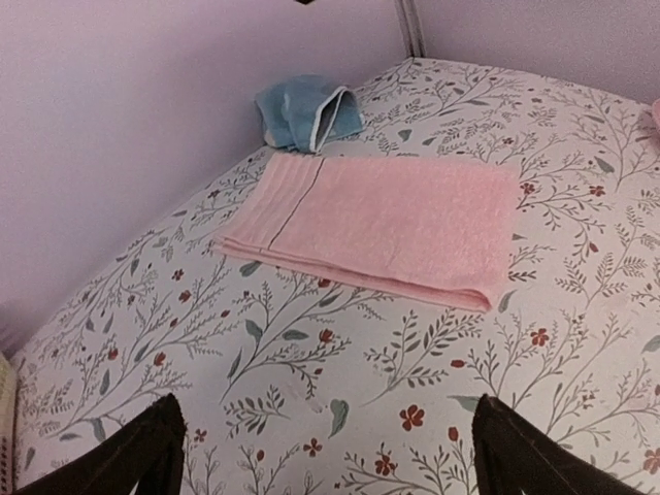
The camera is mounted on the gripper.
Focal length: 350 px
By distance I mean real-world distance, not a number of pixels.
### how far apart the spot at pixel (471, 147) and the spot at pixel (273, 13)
0.367 meters

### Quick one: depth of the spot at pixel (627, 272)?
0.211 meters

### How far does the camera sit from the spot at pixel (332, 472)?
0.191 meters

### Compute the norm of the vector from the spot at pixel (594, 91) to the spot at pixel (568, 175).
0.245 meters

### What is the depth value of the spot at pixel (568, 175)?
0.301 meters

